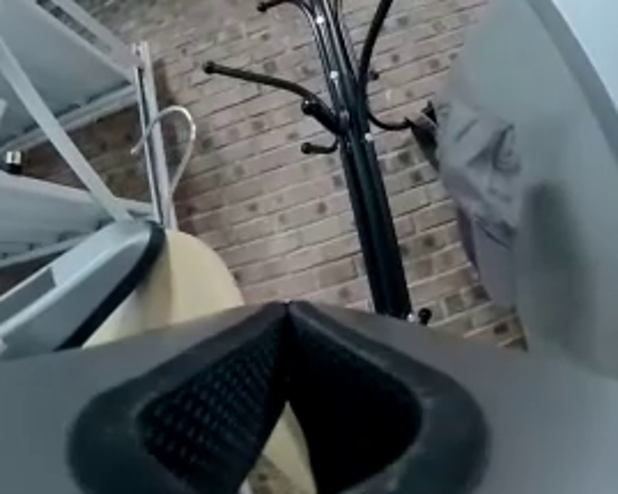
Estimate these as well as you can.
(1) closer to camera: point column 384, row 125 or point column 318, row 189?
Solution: point column 384, row 125
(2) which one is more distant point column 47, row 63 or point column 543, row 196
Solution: point column 47, row 63
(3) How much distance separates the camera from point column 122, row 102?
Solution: 40.1 inches
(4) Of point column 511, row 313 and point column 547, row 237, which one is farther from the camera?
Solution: point column 511, row 313
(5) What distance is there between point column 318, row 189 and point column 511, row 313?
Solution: 25.6 inches
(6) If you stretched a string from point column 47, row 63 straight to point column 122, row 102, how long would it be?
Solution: 12.3 inches
